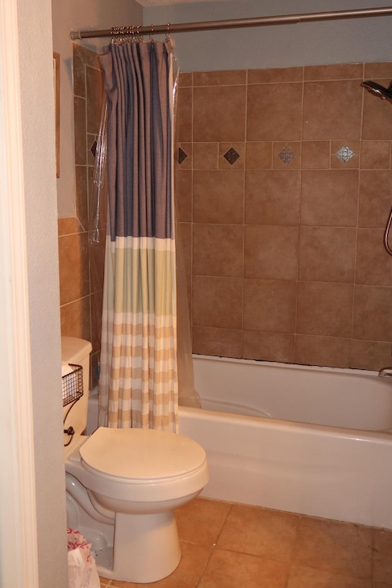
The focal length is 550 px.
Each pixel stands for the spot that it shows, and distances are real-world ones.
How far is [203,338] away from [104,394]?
93 centimetres

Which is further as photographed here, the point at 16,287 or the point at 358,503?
the point at 358,503

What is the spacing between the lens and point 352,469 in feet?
7.73

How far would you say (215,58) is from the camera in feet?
9.84

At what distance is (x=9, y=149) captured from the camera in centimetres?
126

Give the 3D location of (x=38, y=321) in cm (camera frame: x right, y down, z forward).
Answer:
(-41, 7, 145)

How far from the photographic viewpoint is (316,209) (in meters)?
2.96

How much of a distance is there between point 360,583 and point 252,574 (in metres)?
0.39

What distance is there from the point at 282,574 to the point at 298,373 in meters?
1.14

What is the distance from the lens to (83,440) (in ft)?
7.40

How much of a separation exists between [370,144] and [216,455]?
1724 mm

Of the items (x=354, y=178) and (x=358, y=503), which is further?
(x=354, y=178)

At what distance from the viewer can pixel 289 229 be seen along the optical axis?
9.95ft

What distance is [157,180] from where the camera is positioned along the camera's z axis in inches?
88.4

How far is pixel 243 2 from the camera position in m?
2.92

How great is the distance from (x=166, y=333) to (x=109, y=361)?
1.05 feet

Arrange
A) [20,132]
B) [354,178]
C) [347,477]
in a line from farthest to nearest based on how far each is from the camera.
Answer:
[354,178], [347,477], [20,132]

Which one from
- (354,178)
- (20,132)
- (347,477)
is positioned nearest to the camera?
(20,132)

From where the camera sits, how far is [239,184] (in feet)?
10.0

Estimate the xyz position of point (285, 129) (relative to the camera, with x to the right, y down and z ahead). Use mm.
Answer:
(483, -882, 2930)

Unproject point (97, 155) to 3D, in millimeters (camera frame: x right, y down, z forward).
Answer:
(-425, -596, 2363)

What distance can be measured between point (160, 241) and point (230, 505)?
124 cm

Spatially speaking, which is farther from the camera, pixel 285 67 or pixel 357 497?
pixel 285 67
